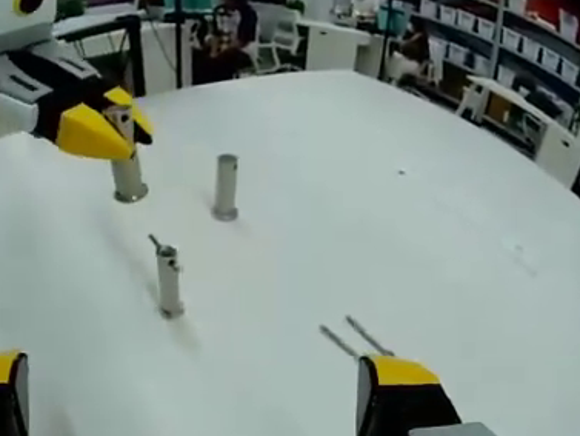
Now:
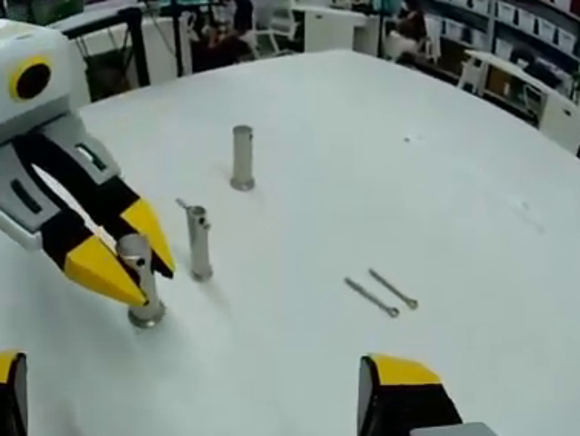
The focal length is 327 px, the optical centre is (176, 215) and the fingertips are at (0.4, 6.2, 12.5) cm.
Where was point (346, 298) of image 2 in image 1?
[321, 346]
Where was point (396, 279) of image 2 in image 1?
[372, 329]
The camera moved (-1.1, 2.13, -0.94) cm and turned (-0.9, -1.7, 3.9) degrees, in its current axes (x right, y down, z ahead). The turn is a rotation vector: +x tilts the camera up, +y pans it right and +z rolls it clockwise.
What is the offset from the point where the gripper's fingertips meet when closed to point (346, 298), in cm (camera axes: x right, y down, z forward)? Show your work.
In image 1: (321, 346)
Lens distortion: too large to triangulate
Depth ≈ 21.4 cm
Right of the camera ≈ 12.6 cm
Down from the camera ≈ 6.2 cm
Offset = (right, down, depth) - fingertips = (12.6, 6.2, 21.4) - (0.4, 6.2, 12.5) = (12.2, 0.0, 8.9) cm
Between the fingers? no
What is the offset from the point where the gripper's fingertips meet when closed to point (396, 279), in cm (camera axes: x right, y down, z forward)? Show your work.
In image 1: (372, 329)
Lens distortion: too large to triangulate
Depth ≈ 21.8 cm
Right of the camera ≈ 17.7 cm
Down from the camera ≈ 5.2 cm
Offset = (right, down, depth) - fingertips = (17.7, 5.2, 21.8) - (0.4, 6.2, 12.5) = (17.3, -1.0, 9.3) cm
Between the fingers? no
